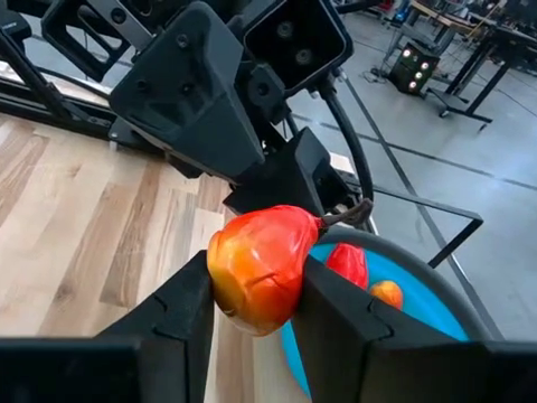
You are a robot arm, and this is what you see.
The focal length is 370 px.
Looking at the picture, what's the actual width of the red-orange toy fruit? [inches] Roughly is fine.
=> 1 in
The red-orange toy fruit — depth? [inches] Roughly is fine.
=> 3 in
